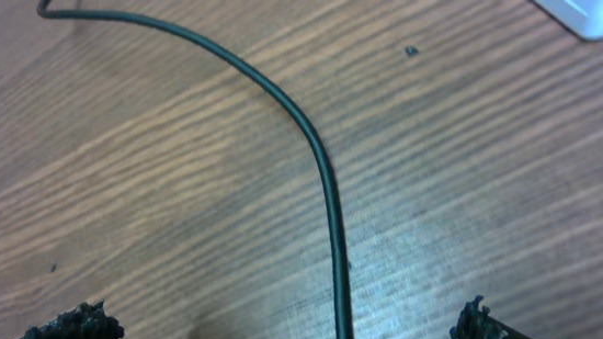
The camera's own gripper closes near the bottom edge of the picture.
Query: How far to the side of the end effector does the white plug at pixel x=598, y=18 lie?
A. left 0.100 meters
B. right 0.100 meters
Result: B. right 0.100 meters
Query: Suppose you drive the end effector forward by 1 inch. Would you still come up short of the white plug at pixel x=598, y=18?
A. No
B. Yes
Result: B. Yes
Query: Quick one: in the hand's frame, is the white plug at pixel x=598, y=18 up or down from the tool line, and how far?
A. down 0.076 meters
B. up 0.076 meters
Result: B. up 0.076 meters
